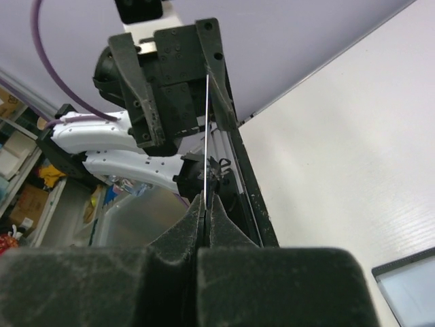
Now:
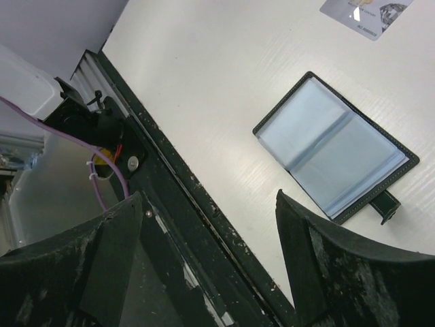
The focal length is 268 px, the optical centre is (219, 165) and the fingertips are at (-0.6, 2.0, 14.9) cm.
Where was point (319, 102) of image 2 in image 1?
out of view
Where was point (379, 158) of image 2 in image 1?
out of view
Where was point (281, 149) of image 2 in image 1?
[404, 307]
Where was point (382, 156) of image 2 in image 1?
out of view
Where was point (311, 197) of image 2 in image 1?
out of view
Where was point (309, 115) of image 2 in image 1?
out of view
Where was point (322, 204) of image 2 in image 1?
out of view
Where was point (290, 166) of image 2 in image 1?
out of view
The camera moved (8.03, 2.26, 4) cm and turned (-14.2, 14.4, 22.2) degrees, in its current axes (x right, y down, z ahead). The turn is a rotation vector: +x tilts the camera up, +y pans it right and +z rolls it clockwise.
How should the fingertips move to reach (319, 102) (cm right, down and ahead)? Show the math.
In image 1: out of view, so can't triangulate
Estimated depth ≈ 30.5 cm
Right of the camera = (x − centre x) × depth ÷ focal length = (319 − 219) × 30.5 ÷ 268 = 11.4 cm
Down from the camera = (y − centre y) × depth ÷ focal length = (102 − 165) × 30.5 ÷ 268 = -7.2 cm
Offset = (right, down, depth) − fingertips = (11.4, -7.2, 30.5) − (-0.6, 2.0, 14.9) = (12.0, -9.2, 15.6) cm
Is that point where the fingertips would close? no
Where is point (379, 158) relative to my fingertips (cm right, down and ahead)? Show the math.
In image 1: out of view, so can't triangulate
Estimated depth ≈ 26.3 cm
Right of the camera ≈ 15.9 cm
Down from the camera ≈ -0.7 cm
Offset = (right, down, depth) − fingertips = (15.9, -0.7, 26.3) − (-0.6, 2.0, 14.9) = (16.5, -2.7, 11.4) cm
Is that point where the fingertips would close? no
